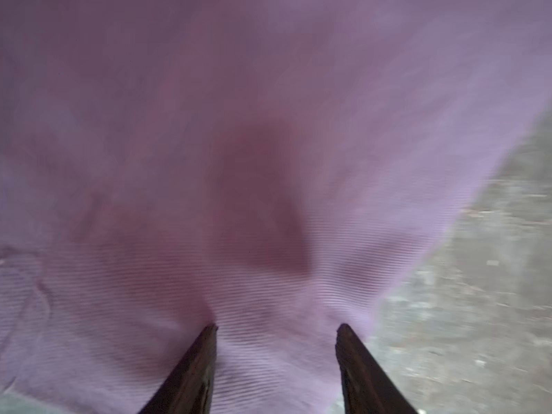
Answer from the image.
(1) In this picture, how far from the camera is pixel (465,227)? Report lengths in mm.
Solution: Its depth is about 145 mm.
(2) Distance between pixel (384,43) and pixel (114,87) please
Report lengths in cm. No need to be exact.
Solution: Close to 12 cm.
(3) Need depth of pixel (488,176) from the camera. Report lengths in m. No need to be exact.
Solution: Maybe 0.14 m.
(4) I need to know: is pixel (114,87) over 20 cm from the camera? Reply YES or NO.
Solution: NO.
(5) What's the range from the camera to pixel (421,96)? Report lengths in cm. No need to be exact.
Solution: It's 11 cm away.
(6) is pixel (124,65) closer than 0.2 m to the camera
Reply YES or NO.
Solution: YES.
